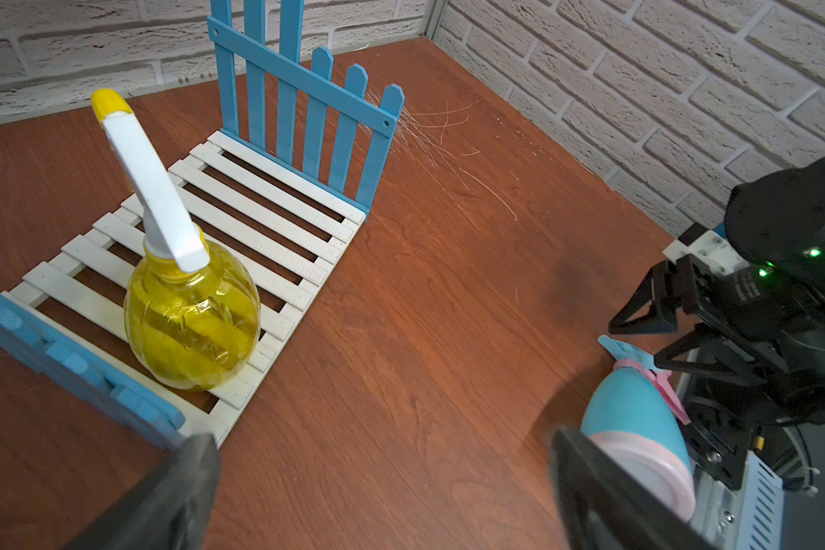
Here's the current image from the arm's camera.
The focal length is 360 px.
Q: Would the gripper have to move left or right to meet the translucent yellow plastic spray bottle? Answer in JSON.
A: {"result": "left"}
